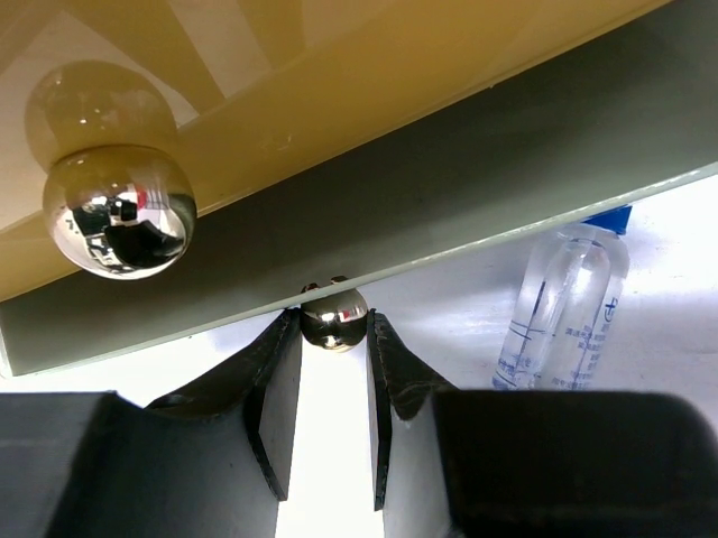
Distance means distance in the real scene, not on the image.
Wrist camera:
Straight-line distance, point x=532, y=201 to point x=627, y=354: 103 mm.
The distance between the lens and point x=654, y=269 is 162 mm.
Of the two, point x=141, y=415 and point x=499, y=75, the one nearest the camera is point x=141, y=415.
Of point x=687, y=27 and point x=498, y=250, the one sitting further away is point x=498, y=250.
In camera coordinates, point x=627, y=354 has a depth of 167 mm.
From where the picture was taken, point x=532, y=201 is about 102 mm away.
